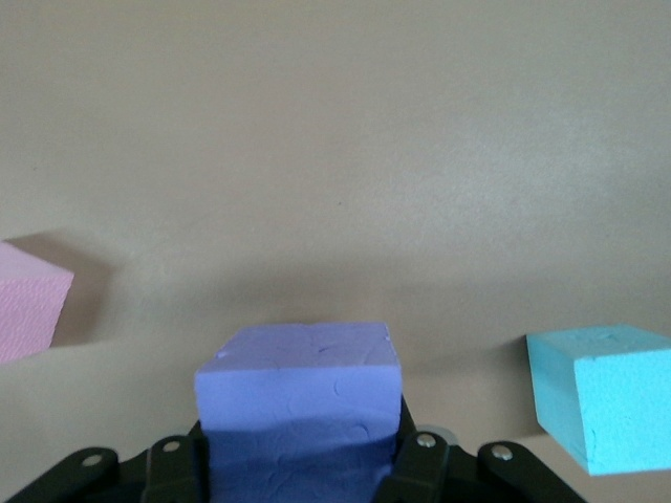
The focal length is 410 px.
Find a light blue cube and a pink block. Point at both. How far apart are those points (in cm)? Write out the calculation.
Light blue cube: pixel (603, 393), depth ≈ 19.9 cm
Pink block: pixel (27, 304), depth ≈ 25.7 cm
Offset in the image plane ≈ 33.2 cm
Depth offset = 25.7 - 19.9 = 5.8 cm
Straight-line distance = √(offset in the image plane² + depth offset²) = √(33.2² + 5.8²) = 33.7 cm
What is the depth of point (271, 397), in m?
0.11
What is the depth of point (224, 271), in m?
0.28
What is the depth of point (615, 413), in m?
0.20
